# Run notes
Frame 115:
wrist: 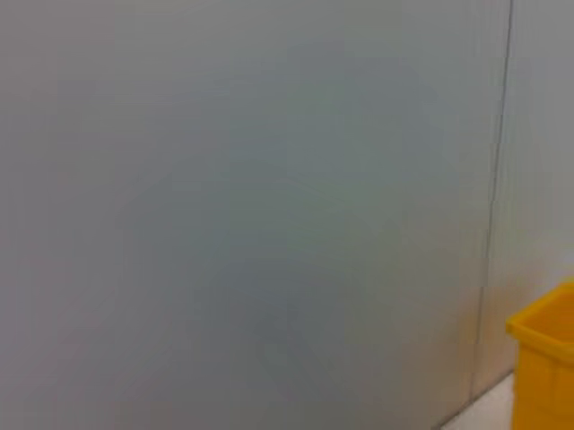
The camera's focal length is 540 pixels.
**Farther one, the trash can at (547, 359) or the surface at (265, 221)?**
the trash can at (547, 359)

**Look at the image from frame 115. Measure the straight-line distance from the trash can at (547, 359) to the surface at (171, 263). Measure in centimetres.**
approx. 25.5 centimetres

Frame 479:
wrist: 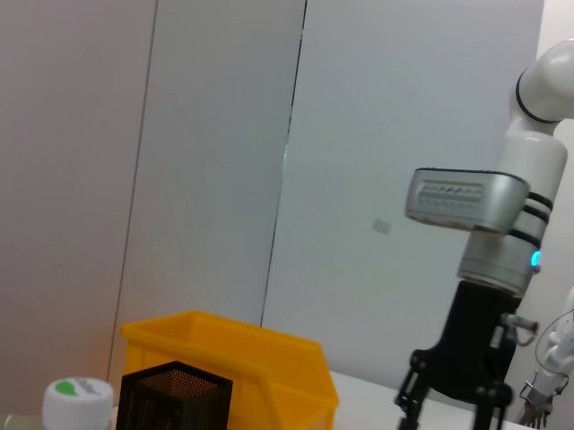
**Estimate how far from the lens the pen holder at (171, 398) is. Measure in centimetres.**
approx. 45.2 centimetres

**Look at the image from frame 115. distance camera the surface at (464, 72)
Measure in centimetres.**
approx. 31.8 centimetres

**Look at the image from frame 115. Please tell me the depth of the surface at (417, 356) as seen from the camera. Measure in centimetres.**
approx. 36.7 centimetres

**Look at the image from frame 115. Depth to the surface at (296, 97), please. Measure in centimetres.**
approx. 24.5 centimetres

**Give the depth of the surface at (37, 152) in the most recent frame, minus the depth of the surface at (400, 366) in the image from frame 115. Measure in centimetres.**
15.6 centimetres

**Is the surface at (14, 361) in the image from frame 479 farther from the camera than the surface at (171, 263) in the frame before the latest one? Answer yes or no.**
yes

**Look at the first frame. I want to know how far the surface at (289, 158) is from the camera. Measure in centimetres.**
approx. 25.2 centimetres

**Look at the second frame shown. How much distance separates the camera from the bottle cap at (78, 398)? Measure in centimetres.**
approx. 25.8 centimetres

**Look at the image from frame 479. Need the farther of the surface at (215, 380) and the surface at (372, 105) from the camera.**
the surface at (372, 105)

